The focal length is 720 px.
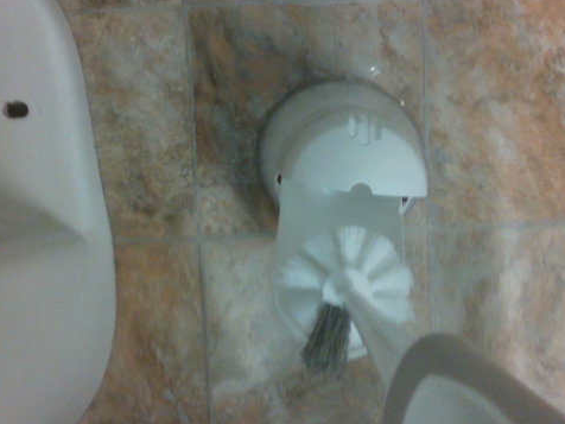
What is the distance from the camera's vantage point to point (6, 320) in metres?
0.494

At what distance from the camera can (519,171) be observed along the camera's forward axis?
1.963 ft

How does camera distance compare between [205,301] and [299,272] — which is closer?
[299,272]

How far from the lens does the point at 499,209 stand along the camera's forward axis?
1.981ft

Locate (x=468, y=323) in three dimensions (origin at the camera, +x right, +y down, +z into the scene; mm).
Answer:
(157, 94, 621)

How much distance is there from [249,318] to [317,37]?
246 mm

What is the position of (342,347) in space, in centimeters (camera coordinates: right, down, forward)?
(3.7, 8.4, 45.5)

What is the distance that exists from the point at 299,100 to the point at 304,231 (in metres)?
0.137

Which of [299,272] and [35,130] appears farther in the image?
[35,130]

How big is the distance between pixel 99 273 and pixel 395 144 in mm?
289

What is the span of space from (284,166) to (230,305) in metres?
0.199

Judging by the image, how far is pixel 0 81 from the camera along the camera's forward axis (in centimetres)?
58.4

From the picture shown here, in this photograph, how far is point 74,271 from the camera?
57.4 centimetres

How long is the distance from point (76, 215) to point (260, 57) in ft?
0.658

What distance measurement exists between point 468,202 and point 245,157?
0.622ft

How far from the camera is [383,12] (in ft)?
1.909

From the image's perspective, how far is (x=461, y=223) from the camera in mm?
607

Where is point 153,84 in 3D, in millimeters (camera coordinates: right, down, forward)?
(-108, -107, 598)

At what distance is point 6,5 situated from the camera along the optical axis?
575 millimetres

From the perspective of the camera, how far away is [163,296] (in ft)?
2.055
